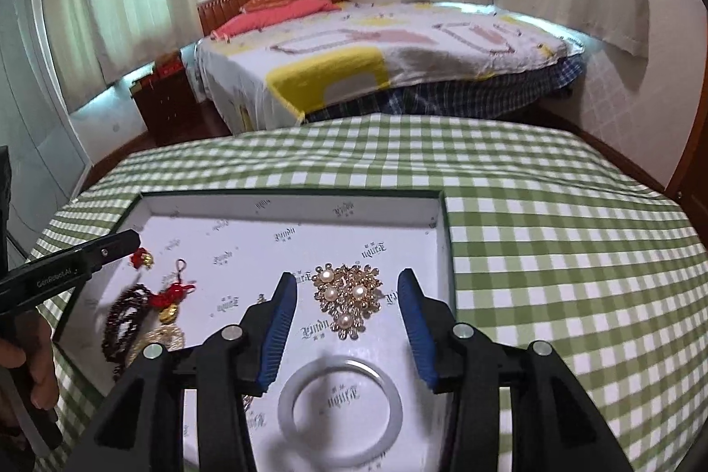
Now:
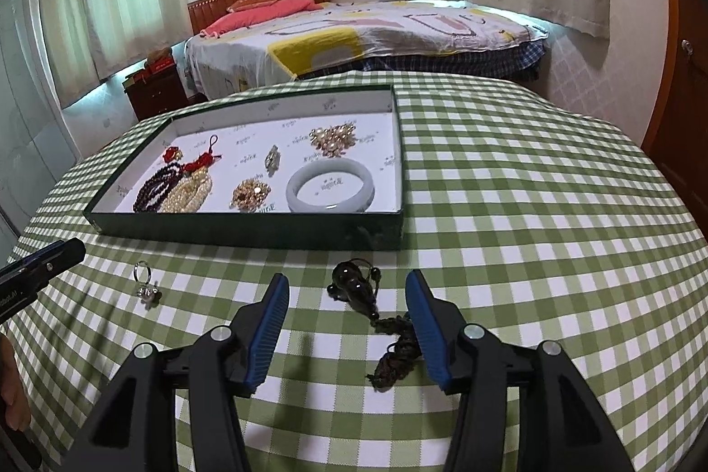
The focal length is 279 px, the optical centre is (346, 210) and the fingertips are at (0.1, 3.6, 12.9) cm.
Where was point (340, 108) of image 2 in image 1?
[360, 216]
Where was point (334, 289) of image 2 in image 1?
out of view
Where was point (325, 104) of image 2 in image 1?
[337, 210]
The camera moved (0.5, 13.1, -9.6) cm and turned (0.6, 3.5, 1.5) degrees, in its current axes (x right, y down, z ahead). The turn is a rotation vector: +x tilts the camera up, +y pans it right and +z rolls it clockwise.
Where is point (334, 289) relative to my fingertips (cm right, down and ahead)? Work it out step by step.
Match in image 1: out of view, so can't triangulate
Depth ≈ 15.8 cm
Right of the camera = (x - centre x) · depth / focal length = (334 - 346) · 15.8 / 279 = -0.7 cm
Down from the camera = (y - centre y) · depth / focal length = (289 - 210) · 15.8 / 279 = 4.5 cm
Offset = (right, down, depth) - fingertips = (-0.7, 4.5, 15.8) - (0.1, 3.6, 12.9) = (-0.8, 0.9, 2.9) cm
Would closing now pinch that exact spot? no
